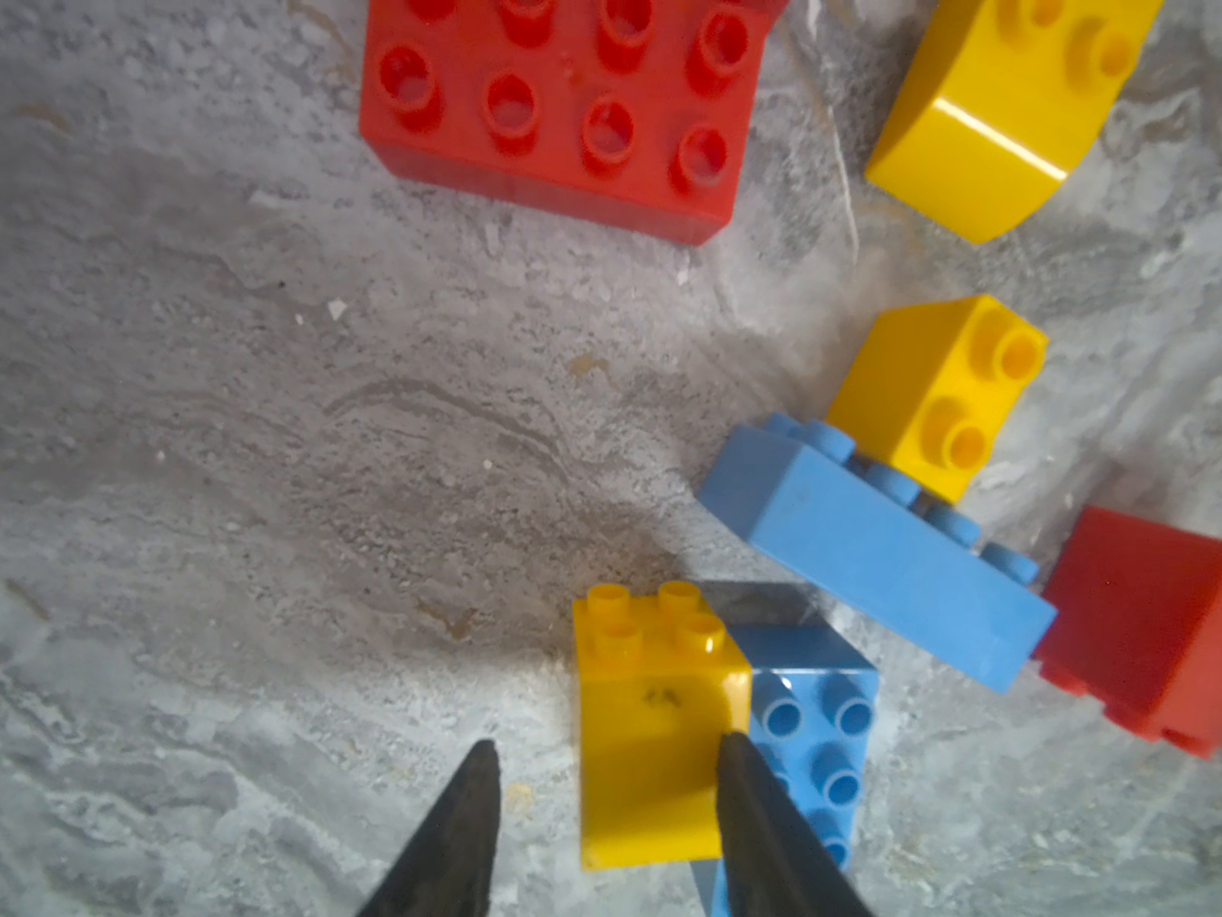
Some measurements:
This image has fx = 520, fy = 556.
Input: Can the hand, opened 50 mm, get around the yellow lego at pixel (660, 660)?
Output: Yes
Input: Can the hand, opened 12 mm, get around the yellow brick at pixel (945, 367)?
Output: No
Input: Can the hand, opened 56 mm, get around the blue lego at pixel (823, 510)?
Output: Yes
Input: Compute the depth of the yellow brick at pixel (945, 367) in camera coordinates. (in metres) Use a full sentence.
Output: Seen from the camera, the yellow brick at pixel (945, 367) lies at a depth of 0.091 m.
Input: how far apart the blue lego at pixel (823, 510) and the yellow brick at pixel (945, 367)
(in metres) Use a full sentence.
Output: The blue lego at pixel (823, 510) and the yellow brick at pixel (945, 367) are 0.032 m apart.
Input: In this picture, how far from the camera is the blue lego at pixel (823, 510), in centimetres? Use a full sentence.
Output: The blue lego at pixel (823, 510) sits 9.1 cm from the camera.
